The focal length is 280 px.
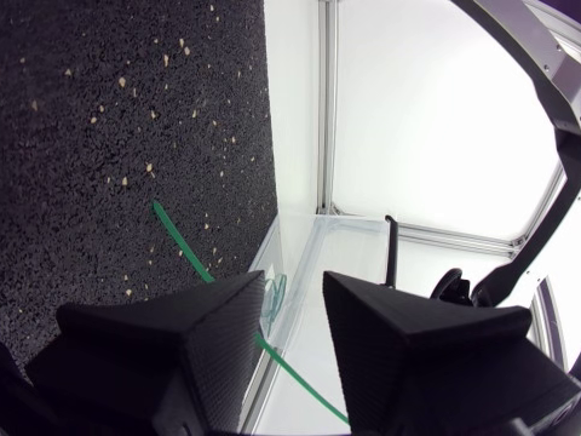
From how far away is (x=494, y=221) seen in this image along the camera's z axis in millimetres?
727

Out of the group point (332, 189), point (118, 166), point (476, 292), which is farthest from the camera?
point (332, 189)

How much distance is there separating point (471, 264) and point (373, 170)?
0.464m

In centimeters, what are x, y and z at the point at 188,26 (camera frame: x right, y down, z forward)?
(-7.2, -13.2, 14.7)

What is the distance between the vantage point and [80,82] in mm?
90

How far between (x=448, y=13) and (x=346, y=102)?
0.359 metres

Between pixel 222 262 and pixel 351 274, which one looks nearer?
pixel 222 262

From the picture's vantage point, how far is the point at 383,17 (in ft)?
1.582

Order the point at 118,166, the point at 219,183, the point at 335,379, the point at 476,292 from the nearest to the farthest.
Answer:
the point at 118,166 → the point at 219,183 → the point at 476,292 → the point at 335,379

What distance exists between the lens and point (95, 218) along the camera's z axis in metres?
0.120

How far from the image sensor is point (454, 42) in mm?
460

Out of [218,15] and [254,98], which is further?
[254,98]

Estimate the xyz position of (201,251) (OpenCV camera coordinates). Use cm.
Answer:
(-7.9, 3.0, 23.6)

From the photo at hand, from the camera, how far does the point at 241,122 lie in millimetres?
261

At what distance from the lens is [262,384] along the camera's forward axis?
0.506 meters

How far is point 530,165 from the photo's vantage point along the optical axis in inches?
22.20

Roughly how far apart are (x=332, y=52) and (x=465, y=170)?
48.7 cm

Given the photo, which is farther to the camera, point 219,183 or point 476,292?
point 476,292

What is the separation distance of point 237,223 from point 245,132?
98mm

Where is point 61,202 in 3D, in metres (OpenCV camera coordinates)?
(-0.109, -0.005, 0.096)

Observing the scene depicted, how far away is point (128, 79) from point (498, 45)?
0.731 m

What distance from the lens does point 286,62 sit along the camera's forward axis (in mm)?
367

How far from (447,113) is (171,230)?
0.683m
